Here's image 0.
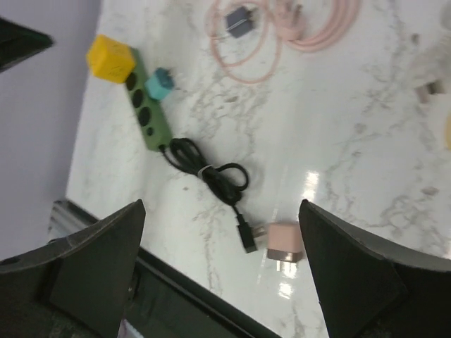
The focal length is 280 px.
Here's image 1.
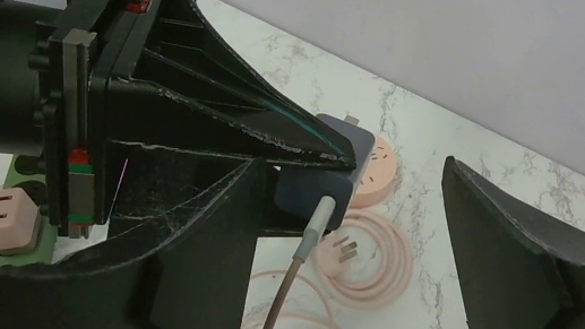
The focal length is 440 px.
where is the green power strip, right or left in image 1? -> left
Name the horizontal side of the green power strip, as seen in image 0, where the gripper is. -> right
